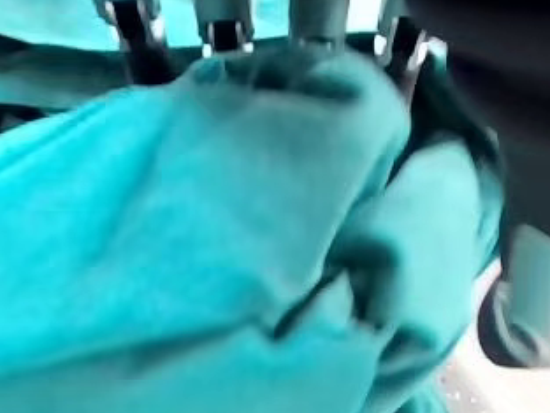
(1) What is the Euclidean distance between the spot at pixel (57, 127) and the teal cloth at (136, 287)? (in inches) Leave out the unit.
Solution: 1.2
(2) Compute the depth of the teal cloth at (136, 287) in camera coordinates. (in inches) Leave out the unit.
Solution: 3.1
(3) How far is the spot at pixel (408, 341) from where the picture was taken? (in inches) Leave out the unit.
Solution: 3.7
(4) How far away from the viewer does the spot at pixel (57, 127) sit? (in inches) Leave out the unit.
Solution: 3.4
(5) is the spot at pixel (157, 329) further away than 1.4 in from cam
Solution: Yes
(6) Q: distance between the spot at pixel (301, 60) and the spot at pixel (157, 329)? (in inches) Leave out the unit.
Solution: 2.1
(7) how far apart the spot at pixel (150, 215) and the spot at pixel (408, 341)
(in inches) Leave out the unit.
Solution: 1.9
